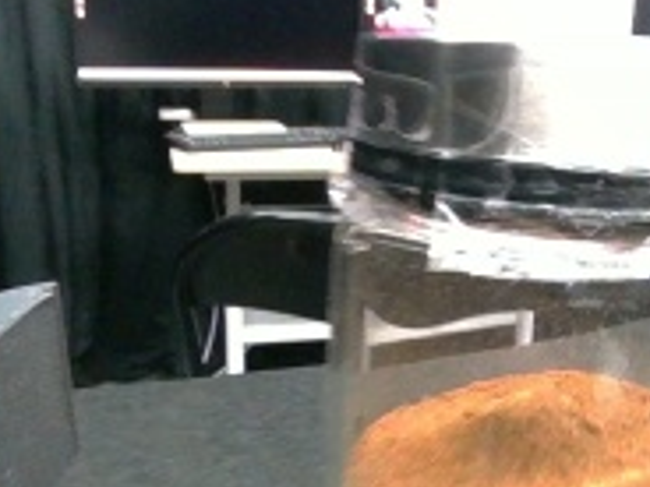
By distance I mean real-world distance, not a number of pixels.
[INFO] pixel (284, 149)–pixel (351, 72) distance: 0.4 metres
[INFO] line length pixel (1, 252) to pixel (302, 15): 0.9 metres
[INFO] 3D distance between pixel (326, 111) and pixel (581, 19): 0.6 metres
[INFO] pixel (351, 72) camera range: 1.7 metres
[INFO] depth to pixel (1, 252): 1.8 metres
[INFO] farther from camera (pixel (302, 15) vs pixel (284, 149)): Pixel (302, 15)
